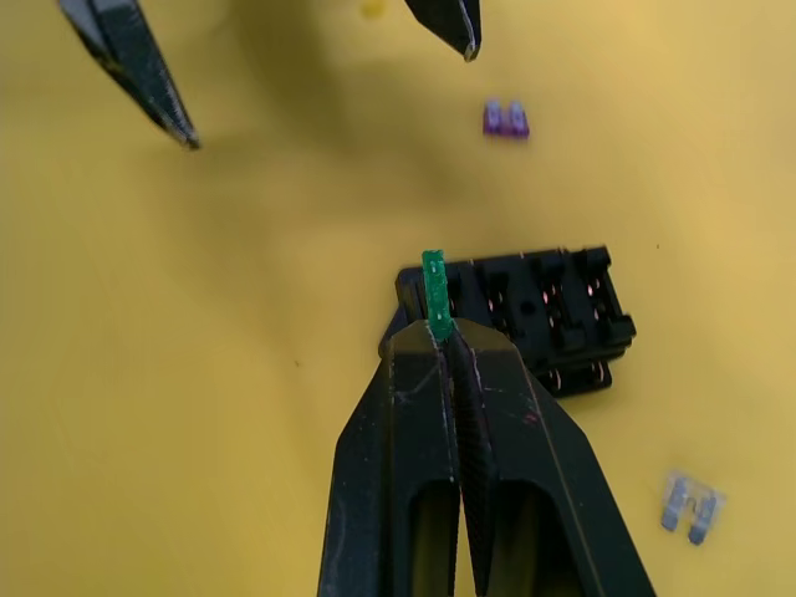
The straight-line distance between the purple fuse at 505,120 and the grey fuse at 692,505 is 15.3 cm.
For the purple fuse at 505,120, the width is 1.8 cm.
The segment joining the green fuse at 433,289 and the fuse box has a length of 5.4 cm.
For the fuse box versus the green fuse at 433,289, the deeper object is the fuse box.
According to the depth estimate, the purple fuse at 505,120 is 19.5 cm from the camera.
